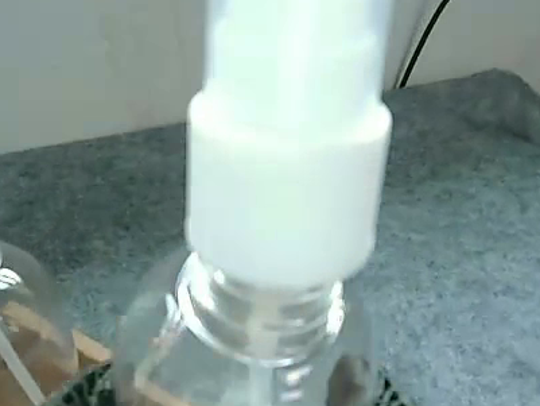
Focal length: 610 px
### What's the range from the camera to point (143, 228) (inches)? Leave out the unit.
11.4

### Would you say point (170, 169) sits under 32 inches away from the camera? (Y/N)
Y.

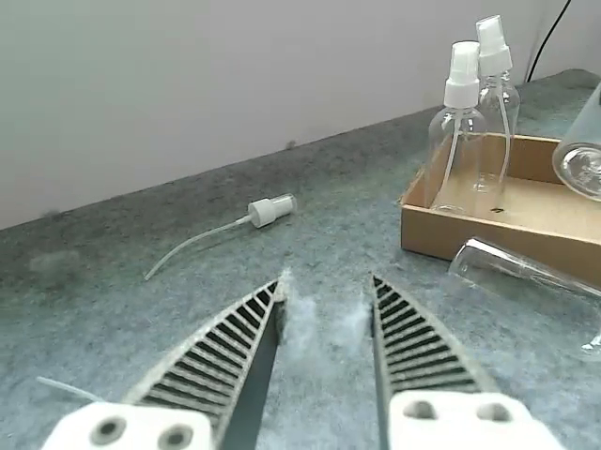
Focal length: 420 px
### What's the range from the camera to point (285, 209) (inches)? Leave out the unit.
15.2

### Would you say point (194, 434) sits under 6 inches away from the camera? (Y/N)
Y.

